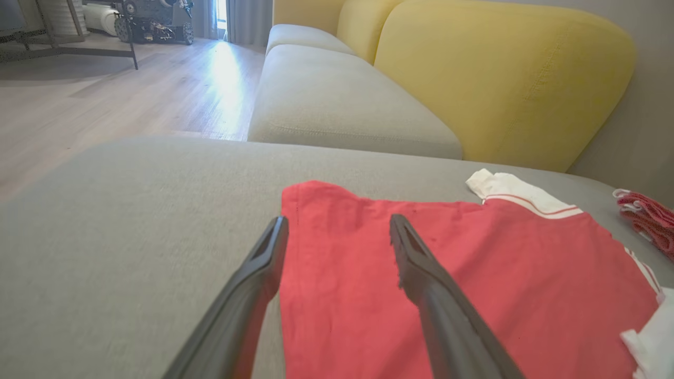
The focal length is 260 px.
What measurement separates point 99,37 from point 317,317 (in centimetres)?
348.3

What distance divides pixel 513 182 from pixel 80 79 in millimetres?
2175

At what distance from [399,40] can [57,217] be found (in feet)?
4.452

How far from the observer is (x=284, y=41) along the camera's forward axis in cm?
159.9

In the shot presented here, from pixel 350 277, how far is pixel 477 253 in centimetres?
13.8

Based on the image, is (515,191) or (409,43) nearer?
(515,191)

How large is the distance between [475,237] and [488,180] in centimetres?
13.2

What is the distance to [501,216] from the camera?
314mm

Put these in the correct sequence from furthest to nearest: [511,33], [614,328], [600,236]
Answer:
[511,33] → [600,236] → [614,328]

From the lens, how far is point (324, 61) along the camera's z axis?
1.104m

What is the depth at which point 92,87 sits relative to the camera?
4.528 ft

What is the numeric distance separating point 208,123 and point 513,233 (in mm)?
1368

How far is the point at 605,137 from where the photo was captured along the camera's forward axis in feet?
2.166

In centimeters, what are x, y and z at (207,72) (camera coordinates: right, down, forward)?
(-99.5, -98.5, 195.2)

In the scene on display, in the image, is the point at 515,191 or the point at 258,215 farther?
the point at 515,191

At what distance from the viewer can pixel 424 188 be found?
1.185 ft

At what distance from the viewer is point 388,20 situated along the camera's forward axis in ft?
4.411

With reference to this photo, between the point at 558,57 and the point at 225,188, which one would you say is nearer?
the point at 225,188

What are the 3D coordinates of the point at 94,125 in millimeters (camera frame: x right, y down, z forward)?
(-1054, -330, 1078)

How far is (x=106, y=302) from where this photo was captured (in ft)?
0.590

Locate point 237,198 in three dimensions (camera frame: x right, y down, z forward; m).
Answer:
(-0.110, -0.003, 0.287)

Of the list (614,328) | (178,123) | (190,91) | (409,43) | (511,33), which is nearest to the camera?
(614,328)

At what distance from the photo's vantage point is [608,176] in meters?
0.657
